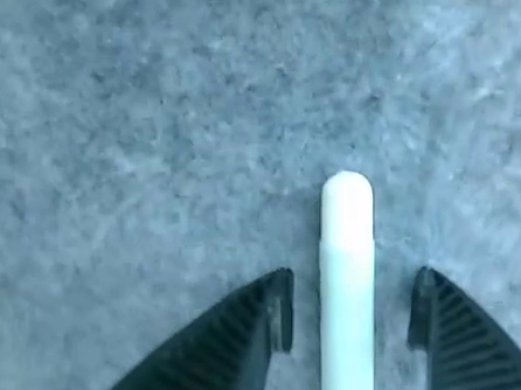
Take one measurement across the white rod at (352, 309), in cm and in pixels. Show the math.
True size: about 1.2 cm
Opposite edges: (321, 310), (373, 309)
Apparent size = sqrt((373 - 321)^2 + (310 - 309)^2) = 52 px
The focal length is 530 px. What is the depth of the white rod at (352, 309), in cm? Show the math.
Depth = focal length * true size / apparent size = 530 * 1.2 / 52 = 12.2 cm
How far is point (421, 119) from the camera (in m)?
0.12
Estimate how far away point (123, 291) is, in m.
0.13
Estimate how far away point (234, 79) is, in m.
0.12
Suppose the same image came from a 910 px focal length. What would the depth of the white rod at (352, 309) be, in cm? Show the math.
Depth = focal length * true size / apparent size = 910 * 1.2 / 52 = 21.0 cm
